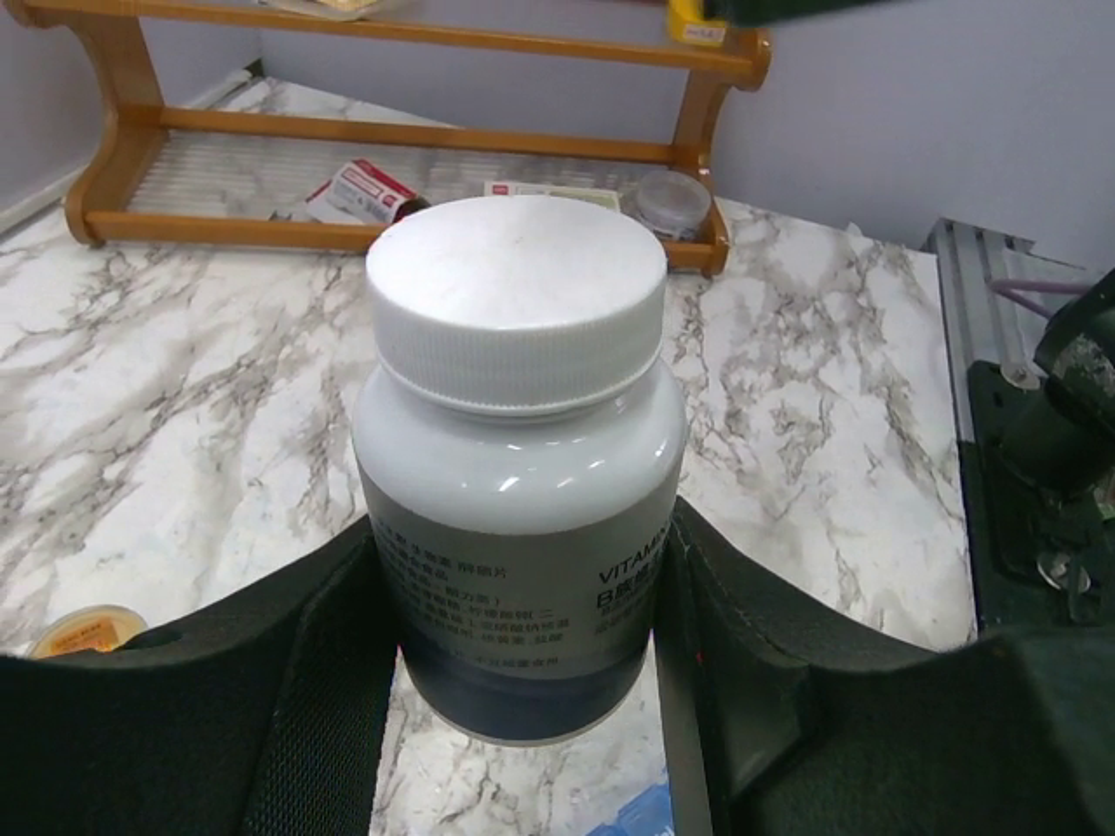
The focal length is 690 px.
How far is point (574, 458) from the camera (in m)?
0.09
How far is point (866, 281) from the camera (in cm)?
60.0
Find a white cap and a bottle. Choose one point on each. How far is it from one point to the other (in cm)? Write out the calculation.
White cap: pixel (516, 305), depth: about 7.7 cm
Bottle: pixel (520, 413), depth: about 8.0 cm
Offset in the image plane: about 1.2 cm
Depth offset = 8.0 - 7.7 = 0.3 cm
Straight-line distance = sqrt(offset in the image plane^2 + depth offset^2) = sqrt(1.2^2 + 0.3^2) = 1.2 cm
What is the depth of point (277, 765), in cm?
7.6
